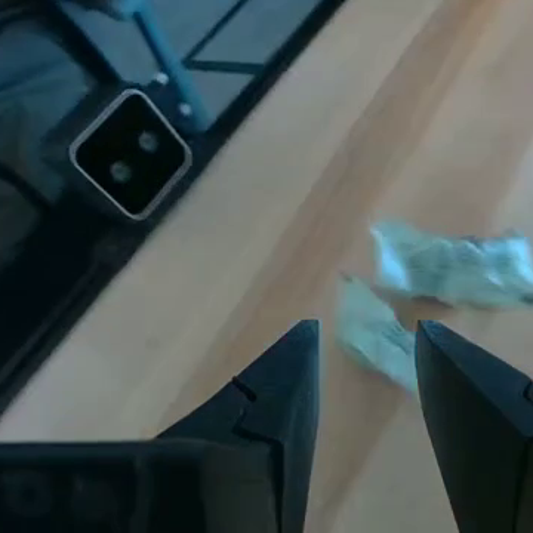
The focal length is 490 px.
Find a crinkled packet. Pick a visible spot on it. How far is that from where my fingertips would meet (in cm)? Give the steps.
Where the fingertips would meet: at (379, 347), depth ≈ 10.9 cm
Crinkled packet: at (468, 271), depth ≈ 15.2 cm
Ahead = object depth − fingertip depth = 15.2 − 10.9 = 4.3 cm
Right of the fingertips ≈ 3.2 cm
Down from the fingertips ≈ -1.7 cm
Straight-line distance = √(ahead² + right² + down²) = √(4.3² + 3.2² + (-1.7)²) = 5.6 cm
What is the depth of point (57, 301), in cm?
21.6
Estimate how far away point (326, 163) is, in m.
0.212
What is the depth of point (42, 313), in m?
0.215
